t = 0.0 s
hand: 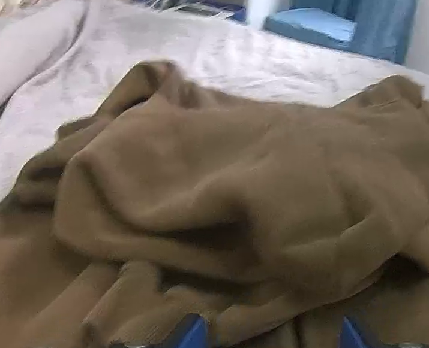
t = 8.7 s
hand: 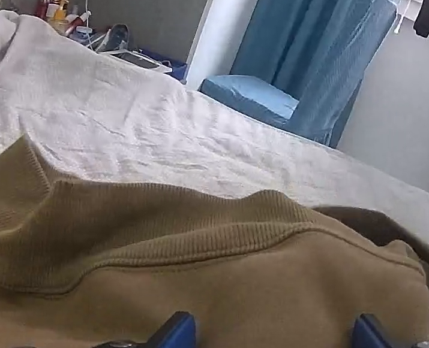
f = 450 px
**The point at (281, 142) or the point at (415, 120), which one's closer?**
The point at (281, 142).

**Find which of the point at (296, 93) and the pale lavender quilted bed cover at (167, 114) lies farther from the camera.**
The point at (296, 93).

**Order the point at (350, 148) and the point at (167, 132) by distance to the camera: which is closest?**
The point at (167, 132).

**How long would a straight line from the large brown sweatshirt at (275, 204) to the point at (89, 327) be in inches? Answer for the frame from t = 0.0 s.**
About 6.3 in.

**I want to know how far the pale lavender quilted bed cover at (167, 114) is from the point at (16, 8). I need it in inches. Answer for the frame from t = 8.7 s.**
About 32.7 in.

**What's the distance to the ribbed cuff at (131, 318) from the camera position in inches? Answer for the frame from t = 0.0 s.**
About 12.5 in.

